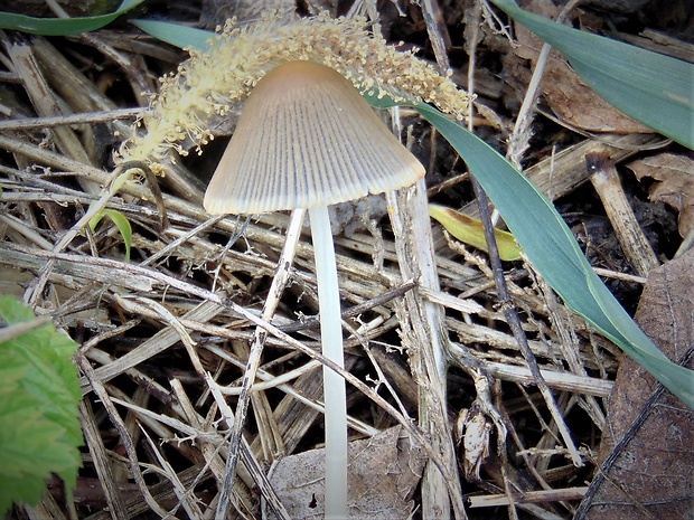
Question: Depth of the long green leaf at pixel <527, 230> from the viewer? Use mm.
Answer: 117 millimeters

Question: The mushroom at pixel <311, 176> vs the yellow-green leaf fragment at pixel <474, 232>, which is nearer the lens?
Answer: the mushroom

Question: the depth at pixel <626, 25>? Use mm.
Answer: 145 millimeters

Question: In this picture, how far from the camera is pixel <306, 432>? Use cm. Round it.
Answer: 13 centimeters

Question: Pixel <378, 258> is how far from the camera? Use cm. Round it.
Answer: 13 centimeters

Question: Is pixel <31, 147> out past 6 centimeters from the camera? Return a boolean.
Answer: true

